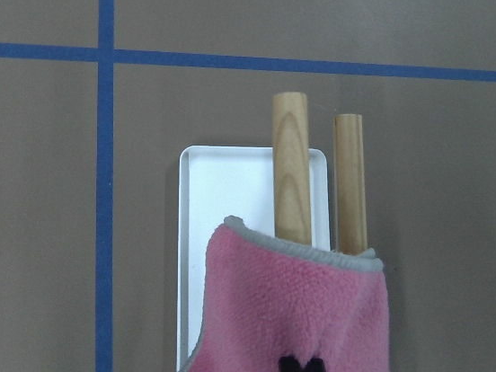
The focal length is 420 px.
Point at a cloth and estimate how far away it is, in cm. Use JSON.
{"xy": [290, 306], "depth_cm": 14.0}
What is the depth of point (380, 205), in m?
0.33
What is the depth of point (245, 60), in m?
0.31
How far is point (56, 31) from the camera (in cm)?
28.0
